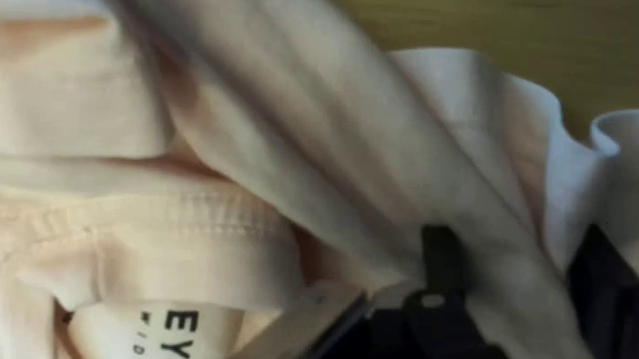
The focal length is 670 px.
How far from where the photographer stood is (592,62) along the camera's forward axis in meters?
0.155

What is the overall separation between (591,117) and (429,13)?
0.047 meters

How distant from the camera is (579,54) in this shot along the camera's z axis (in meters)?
0.155

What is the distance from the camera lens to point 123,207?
6.37 inches

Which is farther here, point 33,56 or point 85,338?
point 85,338

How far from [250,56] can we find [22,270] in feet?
0.251

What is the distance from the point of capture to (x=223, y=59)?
0.157 meters

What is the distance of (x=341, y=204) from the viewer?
0.160 metres

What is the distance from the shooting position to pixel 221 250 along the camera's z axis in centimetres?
15.4

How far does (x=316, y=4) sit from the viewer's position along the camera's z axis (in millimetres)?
155

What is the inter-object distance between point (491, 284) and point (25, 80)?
0.370 feet

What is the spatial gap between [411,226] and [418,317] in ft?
0.146

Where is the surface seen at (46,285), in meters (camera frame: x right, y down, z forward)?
(-0.064, 0.026, 0.168)

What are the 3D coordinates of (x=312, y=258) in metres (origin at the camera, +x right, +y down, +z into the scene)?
(-0.001, 0.020, 0.168)

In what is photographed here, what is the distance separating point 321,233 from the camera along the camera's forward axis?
6.24 inches

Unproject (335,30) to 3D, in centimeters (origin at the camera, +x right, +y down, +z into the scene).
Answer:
(0.4, -3.4, 15.5)

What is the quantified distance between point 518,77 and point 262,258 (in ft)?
0.243

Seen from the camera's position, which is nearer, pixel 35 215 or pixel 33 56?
pixel 33 56

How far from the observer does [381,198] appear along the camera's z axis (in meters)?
0.161

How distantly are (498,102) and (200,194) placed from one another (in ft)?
0.238
